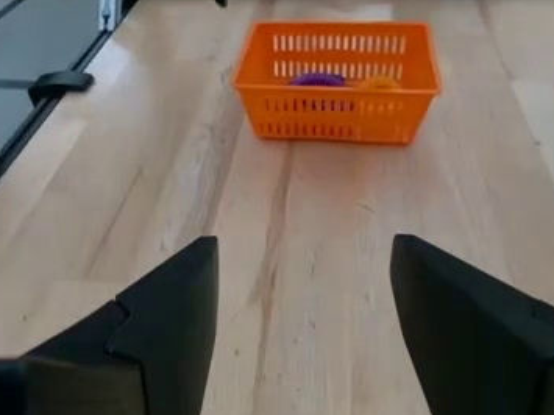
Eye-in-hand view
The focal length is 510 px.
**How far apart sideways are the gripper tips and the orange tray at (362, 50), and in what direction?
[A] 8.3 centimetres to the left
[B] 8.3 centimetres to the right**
B

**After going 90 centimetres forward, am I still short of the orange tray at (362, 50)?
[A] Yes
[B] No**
B

